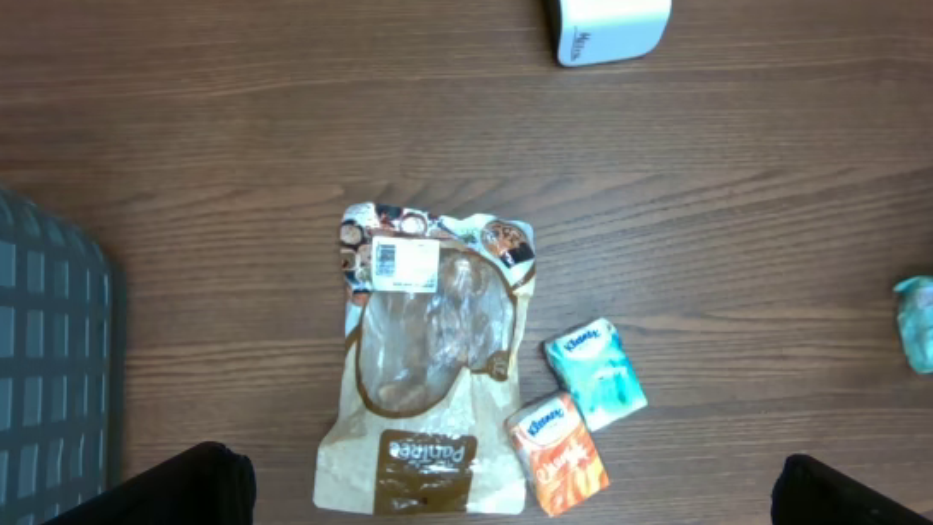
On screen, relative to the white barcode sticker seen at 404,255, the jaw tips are lower.
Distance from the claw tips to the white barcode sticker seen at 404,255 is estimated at 32.9 cm.
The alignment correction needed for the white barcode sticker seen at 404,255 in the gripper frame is 8.0 cm to the left and 9.2 cm down.
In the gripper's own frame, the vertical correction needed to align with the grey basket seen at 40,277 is 6.3 cm down.
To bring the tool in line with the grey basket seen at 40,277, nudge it left.
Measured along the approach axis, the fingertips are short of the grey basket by 20.8 cm.
